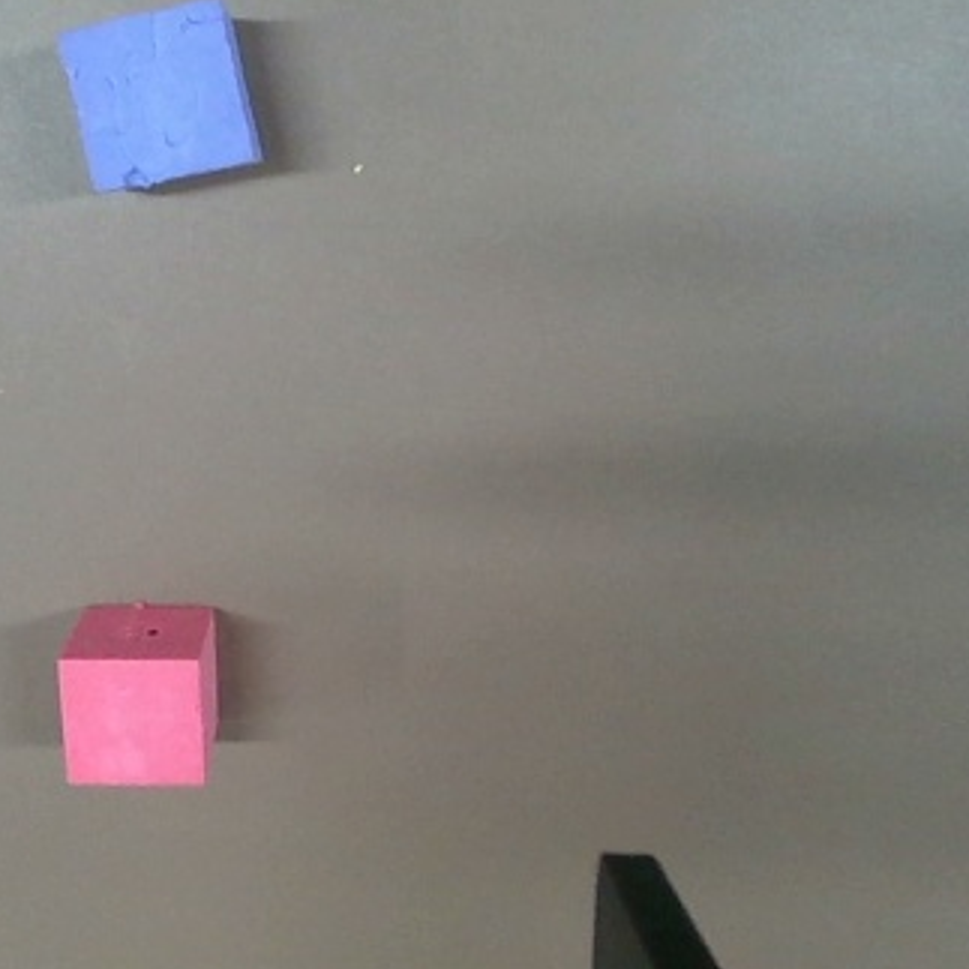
Counting only the direction the gripper points, the purple cube at pixel column 154, row 76 is ahead of the jaw tips by 27.8cm.
Before approaching the purple cube at pixel column 154, row 76, the arm must first move 5.4cm to the left and 18.6cm up.
Relative to the camera, the pinkish-red cube at pixel column 142, row 661 sits at a depth of 48.6cm.
To line up with the pinkish-red cube at pixel column 142, row 661, the gripper must shift left.
